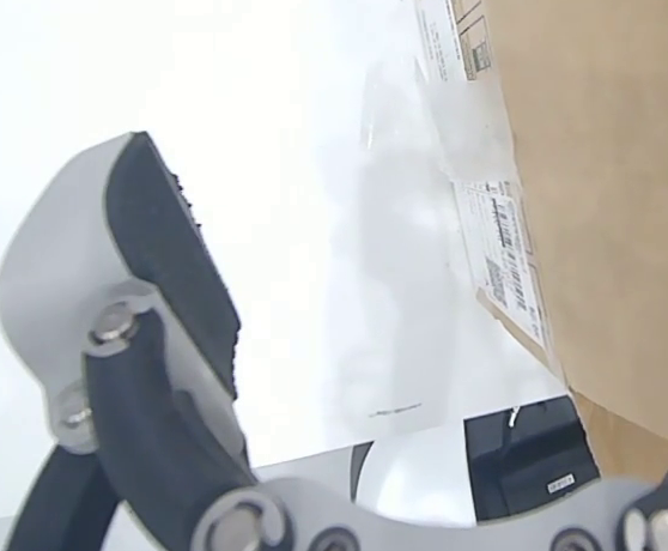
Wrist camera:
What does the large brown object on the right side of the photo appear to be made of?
It appears to be made of cardboard.
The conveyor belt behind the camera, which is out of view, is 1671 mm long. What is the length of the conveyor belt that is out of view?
1671 mm
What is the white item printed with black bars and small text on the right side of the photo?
A barcode label
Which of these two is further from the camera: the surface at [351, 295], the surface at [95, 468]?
the surface at [351, 295]
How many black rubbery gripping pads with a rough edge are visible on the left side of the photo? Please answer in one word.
One
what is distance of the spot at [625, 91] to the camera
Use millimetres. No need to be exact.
138 millimeters
